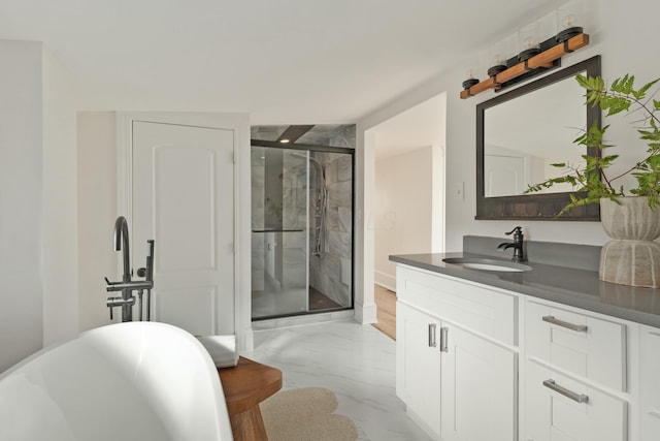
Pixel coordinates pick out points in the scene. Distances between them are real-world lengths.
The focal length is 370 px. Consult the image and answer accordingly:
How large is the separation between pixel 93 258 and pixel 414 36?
2.72 meters

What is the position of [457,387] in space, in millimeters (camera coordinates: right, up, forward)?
(583, -764, 1705)

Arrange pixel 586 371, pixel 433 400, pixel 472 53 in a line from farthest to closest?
pixel 472 53, pixel 433 400, pixel 586 371

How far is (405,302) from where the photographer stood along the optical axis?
2143mm

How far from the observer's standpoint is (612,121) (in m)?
1.54

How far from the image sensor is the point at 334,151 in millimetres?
4230

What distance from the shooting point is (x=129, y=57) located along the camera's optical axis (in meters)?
1.95

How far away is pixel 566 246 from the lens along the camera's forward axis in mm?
1731

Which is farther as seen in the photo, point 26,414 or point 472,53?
point 472,53

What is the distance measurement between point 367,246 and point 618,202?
2.81 meters

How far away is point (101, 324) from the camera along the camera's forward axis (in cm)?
292

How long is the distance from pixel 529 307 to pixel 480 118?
4.36ft

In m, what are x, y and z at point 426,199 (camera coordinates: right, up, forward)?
(1.31, 0.28, 5.06)

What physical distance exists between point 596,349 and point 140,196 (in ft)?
9.70

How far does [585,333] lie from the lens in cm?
112

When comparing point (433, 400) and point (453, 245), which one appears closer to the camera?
point (433, 400)

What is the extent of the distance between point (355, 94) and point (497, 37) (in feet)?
3.85

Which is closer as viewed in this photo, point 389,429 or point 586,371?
point 586,371

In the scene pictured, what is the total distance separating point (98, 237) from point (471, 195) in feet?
8.96

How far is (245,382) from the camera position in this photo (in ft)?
4.34

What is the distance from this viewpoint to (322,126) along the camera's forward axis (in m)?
4.20

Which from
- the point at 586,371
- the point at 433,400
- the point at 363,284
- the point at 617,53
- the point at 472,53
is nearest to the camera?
the point at 586,371

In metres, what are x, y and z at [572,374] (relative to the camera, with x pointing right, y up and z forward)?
(0.76, -0.48, 1.16)
